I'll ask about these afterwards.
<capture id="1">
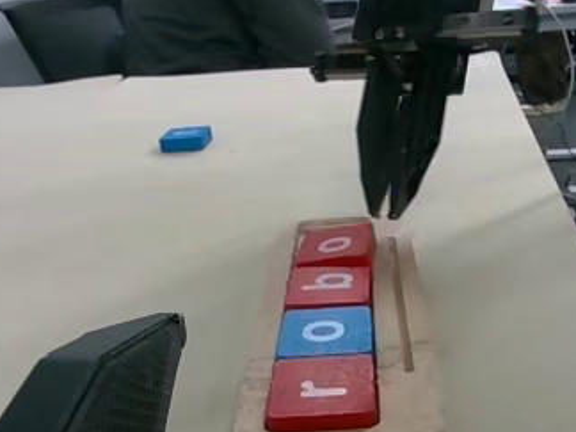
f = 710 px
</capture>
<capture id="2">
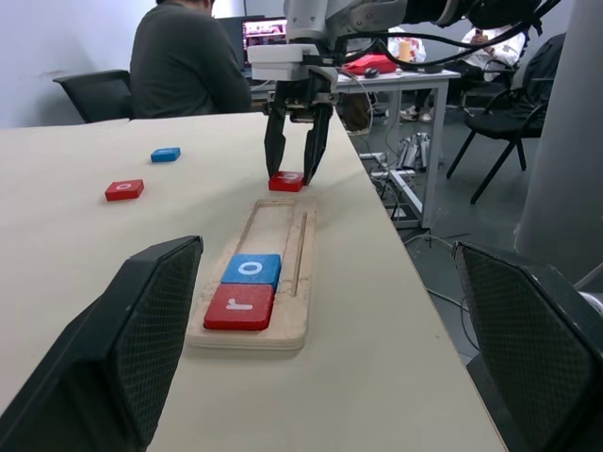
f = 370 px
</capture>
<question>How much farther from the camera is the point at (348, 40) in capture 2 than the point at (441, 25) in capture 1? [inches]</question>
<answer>3.7</answer>
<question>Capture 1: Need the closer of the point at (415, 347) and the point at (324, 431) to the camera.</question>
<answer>point at (324, 431)</answer>
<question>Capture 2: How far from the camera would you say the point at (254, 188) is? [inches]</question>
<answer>14.0</answer>
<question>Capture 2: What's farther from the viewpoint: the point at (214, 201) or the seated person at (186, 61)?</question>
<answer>seated person at (186, 61)</answer>
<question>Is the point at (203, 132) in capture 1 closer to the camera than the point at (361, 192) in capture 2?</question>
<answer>Nope.</answer>
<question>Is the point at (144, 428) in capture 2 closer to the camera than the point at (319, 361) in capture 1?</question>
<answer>Yep.</answer>
